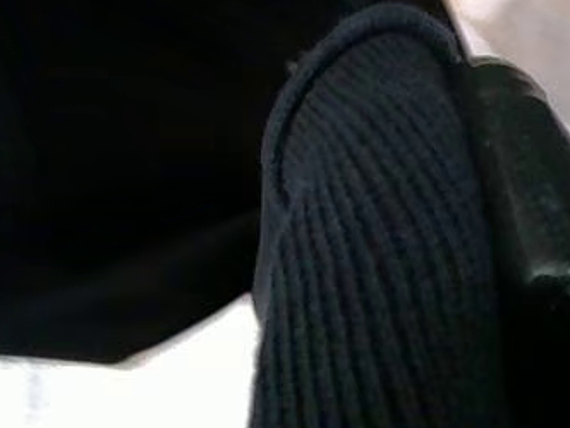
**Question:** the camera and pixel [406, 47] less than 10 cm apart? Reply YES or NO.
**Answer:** YES

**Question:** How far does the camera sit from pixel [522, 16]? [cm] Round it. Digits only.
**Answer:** 81

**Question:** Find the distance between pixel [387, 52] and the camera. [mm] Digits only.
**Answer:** 72

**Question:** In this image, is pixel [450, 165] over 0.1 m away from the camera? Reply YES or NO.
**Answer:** NO

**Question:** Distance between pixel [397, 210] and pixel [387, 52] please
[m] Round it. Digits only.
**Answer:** 0.02

